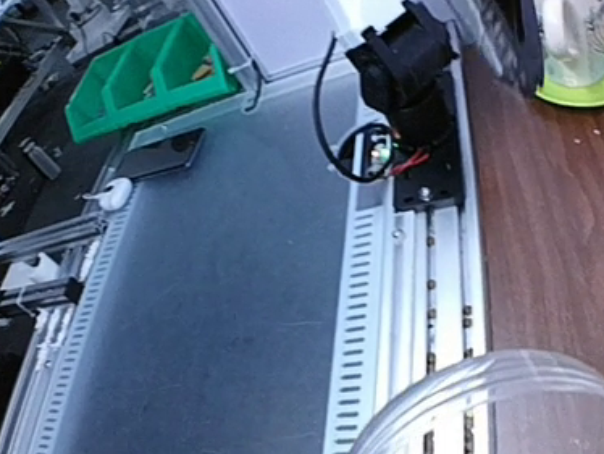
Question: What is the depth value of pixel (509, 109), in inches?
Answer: 21.1

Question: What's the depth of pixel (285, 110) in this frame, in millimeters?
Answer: 714

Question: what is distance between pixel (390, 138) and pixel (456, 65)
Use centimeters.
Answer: 13.5

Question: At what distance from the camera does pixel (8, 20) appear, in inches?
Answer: 140.1

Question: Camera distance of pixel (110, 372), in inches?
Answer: 22.3

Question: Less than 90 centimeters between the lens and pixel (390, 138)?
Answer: Yes

